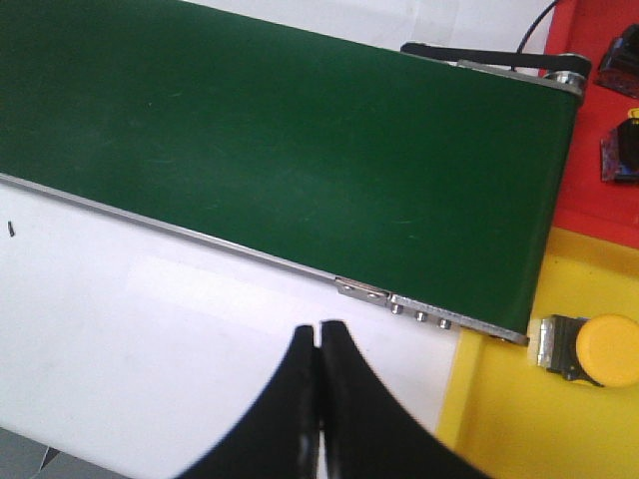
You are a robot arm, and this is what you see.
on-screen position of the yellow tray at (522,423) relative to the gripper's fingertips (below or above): below
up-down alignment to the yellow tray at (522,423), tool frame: 16.0 cm down
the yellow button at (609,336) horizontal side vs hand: right
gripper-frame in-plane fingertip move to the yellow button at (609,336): 15.0 cm to the right and 7.1 cm down
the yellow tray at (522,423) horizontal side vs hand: right
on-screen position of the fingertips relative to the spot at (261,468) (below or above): above
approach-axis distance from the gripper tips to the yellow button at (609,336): 11.9 cm
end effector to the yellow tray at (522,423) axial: 15.5 cm
